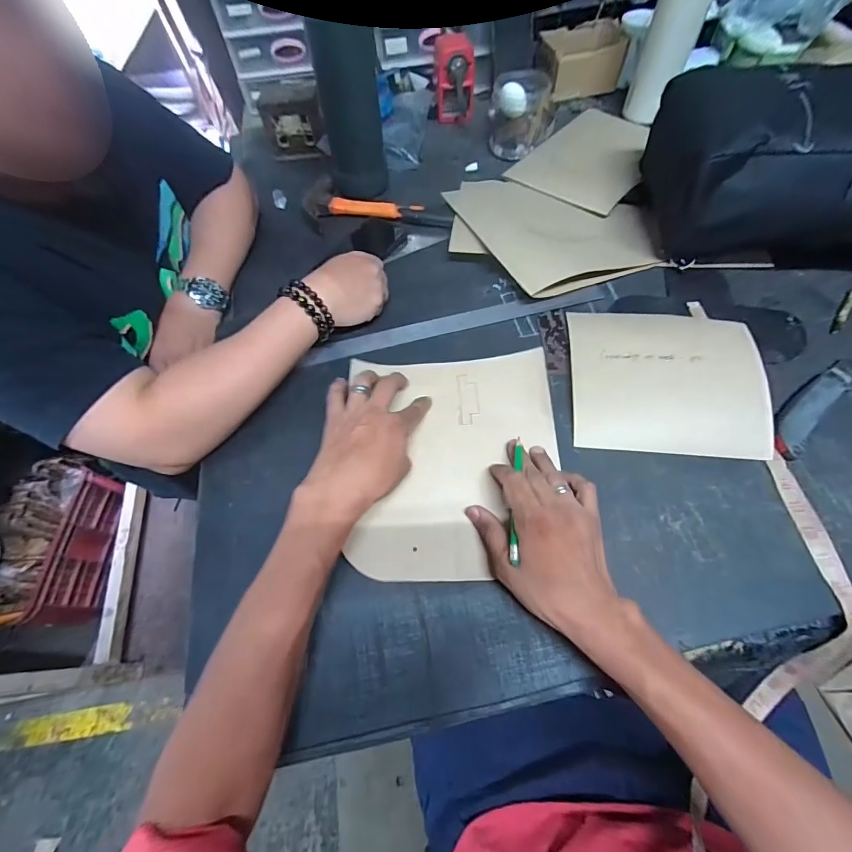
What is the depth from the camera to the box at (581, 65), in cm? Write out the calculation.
Opposite edges: (535, 51), (627, 50)
Actual size across the view ~ 18.7 cm
Apparent size = sqrt((627 - 535)**2 + (51 - 50)**2) = 92 px
Focal length ~ 390 px
Distance from the camera = focal length * actual size / apparent size = 390 * 18.7 / 92 = 79.3 cm
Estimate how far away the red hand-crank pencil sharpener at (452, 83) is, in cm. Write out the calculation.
Opposite edges: (454, 31), (454, 123)
Actual size across the view ~ 17.8 cm
Apparent size = 123 - 31 = 92 px
Distance from the camera = focal length * actual size / apparent size = 390 * 17.8 / 92 = 75.5 cm
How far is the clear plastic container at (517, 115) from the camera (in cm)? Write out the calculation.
Opposite edges: (520, 70), (520, 159)
Actual size across the view ~ 16.2 cm
Apparent size = 159 - 70 = 89 px
Distance from the camera = focal length * actual size / apparent size = 390 * 16.2 / 89 = 71.0 cm
